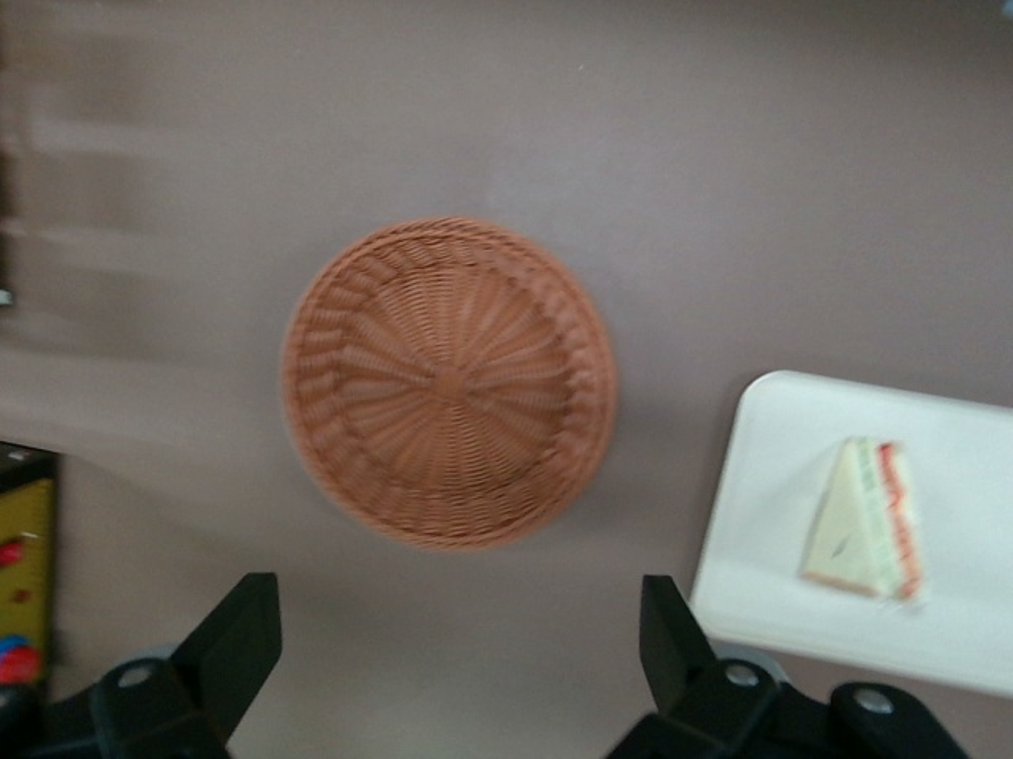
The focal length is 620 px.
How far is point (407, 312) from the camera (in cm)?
56.3
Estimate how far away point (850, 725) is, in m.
0.09
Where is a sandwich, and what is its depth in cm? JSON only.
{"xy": [861, 519], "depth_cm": 57.0}
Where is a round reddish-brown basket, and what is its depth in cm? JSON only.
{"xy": [448, 381], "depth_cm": 56.9}
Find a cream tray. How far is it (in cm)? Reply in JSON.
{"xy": [760, 524], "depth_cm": 57.8}
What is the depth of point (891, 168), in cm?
51.9
